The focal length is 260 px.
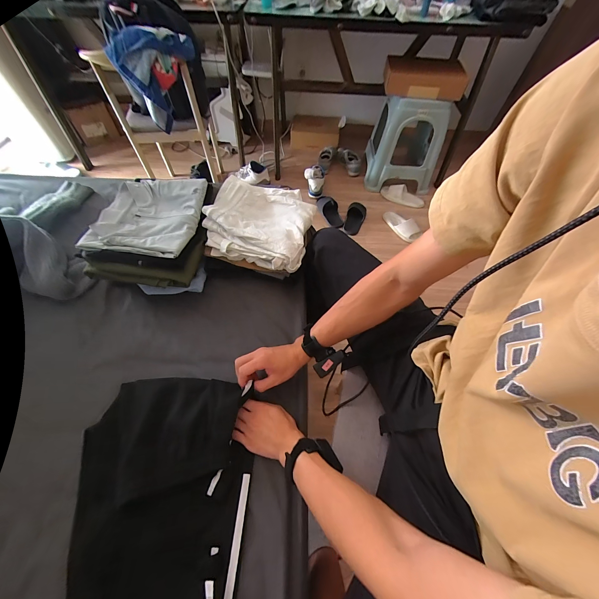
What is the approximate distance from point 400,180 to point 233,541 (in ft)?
5.581

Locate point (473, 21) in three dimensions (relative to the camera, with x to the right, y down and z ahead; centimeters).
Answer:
(70.4, -112.3, 105.8)

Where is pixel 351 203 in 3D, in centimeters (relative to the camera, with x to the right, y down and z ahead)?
(30.6, -56.6, 153.6)

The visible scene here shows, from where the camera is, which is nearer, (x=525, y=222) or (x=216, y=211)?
(x=525, y=222)

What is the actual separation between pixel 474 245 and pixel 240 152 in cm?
176.3

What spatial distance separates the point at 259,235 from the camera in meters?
0.652

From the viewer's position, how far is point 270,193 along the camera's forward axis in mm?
795

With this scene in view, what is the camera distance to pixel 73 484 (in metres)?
0.477

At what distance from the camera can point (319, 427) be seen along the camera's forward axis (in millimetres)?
911

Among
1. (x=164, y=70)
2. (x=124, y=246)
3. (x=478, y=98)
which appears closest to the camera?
(x=124, y=246)

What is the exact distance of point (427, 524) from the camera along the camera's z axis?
37.4 centimetres

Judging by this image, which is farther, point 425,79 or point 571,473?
point 425,79

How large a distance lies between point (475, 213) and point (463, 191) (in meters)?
0.029

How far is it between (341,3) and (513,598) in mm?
1600

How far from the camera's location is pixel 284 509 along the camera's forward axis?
486 millimetres

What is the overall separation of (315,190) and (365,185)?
0.323 m

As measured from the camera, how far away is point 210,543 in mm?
427

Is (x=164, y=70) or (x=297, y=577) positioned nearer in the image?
(x=297, y=577)

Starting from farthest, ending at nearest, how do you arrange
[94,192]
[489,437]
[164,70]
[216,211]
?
[164,70]
[94,192]
[216,211]
[489,437]

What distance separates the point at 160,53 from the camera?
3.152 feet

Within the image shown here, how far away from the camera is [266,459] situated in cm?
50.1

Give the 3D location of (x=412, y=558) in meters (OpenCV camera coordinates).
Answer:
(0.107, 0.245, 0.247)

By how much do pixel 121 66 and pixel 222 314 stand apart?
1046 mm
